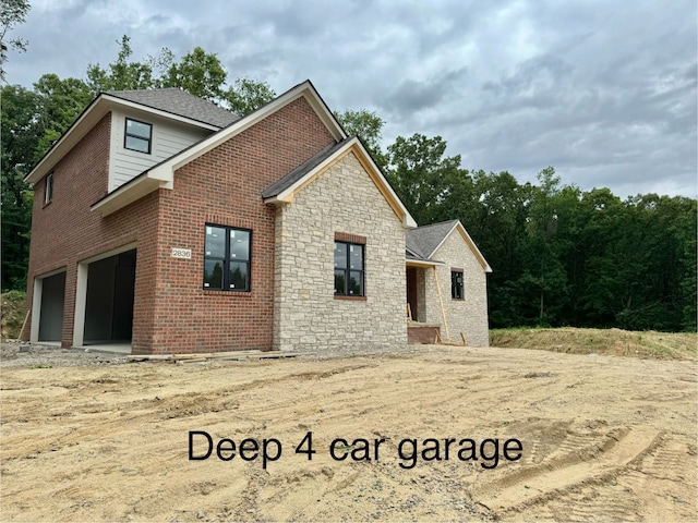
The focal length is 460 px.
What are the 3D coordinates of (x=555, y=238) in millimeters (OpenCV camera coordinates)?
(17291, -1962, 38875)

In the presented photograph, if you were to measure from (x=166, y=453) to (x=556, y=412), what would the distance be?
419 centimetres

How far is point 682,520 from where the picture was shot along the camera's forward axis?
9.44 ft

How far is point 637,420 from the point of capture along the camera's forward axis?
205 inches

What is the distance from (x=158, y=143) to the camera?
1317 cm

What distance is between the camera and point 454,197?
40281 mm

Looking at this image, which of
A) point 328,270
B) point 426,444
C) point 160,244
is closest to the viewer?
point 426,444

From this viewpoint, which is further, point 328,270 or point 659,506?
point 328,270

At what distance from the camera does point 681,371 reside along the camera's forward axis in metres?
9.94

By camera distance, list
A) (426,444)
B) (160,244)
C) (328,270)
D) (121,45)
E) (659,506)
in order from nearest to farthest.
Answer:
1. (659,506)
2. (426,444)
3. (160,244)
4. (328,270)
5. (121,45)

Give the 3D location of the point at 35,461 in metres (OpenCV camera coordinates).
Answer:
(-2.34, 1.50, 3.47)

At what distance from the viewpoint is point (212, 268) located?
1089 centimetres

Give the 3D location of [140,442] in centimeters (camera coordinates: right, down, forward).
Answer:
(-174, 151, 388)

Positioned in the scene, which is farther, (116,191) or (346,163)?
(346,163)

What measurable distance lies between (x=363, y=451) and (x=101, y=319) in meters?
16.9

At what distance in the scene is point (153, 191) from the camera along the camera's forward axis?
34.4 feet

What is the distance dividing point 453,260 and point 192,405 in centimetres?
2025

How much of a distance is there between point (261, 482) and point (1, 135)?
130 ft

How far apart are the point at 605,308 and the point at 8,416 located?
39.0 metres

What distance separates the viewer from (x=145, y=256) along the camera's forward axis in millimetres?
10445

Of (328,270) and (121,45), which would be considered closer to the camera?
(328,270)

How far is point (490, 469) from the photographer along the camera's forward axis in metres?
3.55

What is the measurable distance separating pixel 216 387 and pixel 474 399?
3487mm
